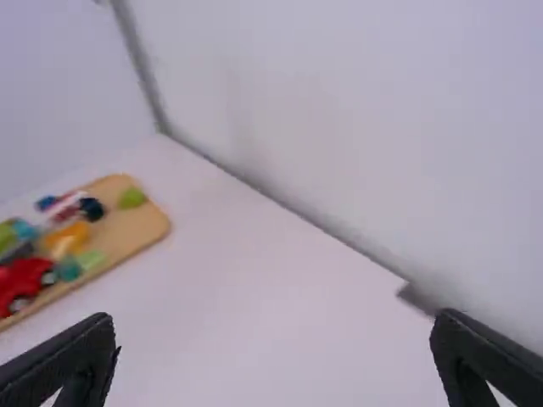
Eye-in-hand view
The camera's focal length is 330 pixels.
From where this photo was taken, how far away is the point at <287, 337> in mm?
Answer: 388
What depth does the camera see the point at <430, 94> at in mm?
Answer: 306
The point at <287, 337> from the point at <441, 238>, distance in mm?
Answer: 212
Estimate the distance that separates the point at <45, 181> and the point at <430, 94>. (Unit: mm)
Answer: 794
